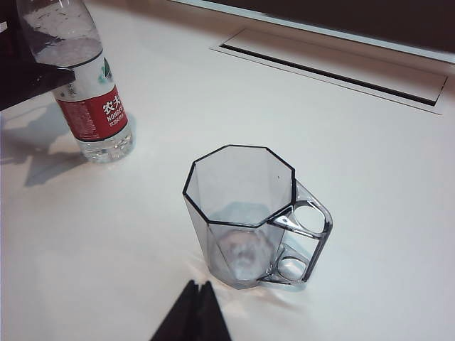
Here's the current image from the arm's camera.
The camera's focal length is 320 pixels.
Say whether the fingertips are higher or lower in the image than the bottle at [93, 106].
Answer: lower
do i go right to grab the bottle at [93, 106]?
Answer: no
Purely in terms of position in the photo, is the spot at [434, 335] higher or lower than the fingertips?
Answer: lower
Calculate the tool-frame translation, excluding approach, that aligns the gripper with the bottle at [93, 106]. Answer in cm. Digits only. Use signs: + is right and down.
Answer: -14.2, 4.0
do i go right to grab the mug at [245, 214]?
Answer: yes
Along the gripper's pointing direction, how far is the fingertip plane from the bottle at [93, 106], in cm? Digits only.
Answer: 26.0
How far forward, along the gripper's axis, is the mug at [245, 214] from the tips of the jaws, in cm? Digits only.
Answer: 16.9
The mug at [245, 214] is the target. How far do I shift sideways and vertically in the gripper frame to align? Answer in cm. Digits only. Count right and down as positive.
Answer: 1.8, 10.8
